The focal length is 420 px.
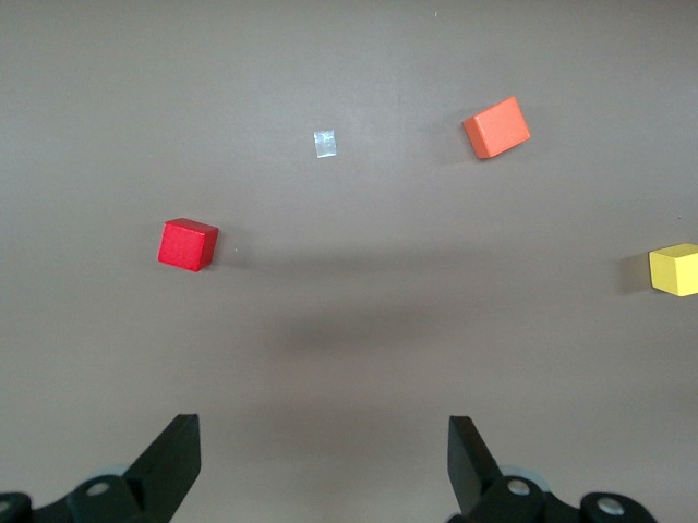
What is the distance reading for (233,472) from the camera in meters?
0.600

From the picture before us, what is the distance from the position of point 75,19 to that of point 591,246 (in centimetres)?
67.8

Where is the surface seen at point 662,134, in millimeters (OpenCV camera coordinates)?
(378, -161, 511)

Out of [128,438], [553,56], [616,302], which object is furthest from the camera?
[128,438]

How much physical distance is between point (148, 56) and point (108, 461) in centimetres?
54.6

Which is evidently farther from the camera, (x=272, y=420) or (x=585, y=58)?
(x=272, y=420)

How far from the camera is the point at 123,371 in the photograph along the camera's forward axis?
1.867 feet

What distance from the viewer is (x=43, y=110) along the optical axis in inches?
19.73

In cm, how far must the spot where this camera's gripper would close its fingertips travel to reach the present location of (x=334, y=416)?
44.4

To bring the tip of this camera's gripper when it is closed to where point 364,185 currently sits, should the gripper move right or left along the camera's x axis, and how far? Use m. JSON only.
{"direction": "right", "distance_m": 0.026}

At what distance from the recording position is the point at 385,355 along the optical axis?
56.6 centimetres

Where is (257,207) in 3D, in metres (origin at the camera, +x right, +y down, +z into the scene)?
(-0.118, -0.073, 0.527)

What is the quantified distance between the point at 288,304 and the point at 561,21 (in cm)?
47.1

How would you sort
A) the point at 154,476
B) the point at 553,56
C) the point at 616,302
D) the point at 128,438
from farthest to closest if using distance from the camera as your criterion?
the point at 128,438 > the point at 616,302 > the point at 553,56 > the point at 154,476

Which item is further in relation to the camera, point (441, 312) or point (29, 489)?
point (29, 489)

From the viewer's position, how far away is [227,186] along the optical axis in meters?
0.522

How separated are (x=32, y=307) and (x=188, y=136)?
310 mm

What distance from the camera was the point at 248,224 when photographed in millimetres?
532

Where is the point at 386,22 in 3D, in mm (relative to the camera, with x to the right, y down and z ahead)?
(40, -282, 485)

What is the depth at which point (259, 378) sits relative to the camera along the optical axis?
22.52 inches

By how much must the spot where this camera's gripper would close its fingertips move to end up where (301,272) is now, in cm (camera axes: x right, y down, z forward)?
(-5.5, -5.4, 38.0)

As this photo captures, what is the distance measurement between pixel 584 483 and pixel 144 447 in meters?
0.631

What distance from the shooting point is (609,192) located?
0.525 metres

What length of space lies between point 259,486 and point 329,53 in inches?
23.13

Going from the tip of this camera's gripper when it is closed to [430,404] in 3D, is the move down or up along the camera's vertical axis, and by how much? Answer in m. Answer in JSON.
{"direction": "down", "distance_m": 0.128}

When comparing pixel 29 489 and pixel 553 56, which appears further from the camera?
pixel 29 489

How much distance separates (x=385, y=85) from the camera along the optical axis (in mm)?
499
